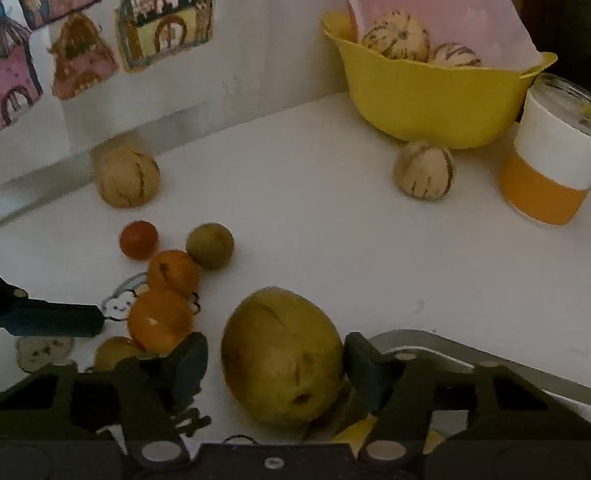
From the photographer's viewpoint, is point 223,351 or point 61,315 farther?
point 61,315

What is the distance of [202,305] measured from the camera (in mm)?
205

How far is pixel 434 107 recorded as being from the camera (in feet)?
0.883

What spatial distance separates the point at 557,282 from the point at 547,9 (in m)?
0.386

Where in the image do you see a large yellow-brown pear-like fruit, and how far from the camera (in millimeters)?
[281, 356], 129 millimeters

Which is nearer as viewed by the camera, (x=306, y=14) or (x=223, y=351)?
(x=223, y=351)

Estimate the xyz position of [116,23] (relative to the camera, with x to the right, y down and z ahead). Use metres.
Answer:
(-0.119, -0.149, 0.210)

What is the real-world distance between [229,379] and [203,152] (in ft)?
0.730

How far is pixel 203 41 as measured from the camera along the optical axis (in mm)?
270

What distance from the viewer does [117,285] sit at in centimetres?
20.9

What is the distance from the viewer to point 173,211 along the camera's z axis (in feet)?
0.848

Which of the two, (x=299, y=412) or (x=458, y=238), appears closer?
(x=299, y=412)

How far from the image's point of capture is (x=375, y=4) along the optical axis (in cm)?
27.2

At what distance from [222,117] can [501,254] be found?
0.259m

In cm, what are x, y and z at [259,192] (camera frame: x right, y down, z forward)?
(-2.6, -3.4, 27.7)

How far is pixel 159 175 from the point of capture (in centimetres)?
26.3

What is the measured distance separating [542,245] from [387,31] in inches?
7.83

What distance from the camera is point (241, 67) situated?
313 millimetres
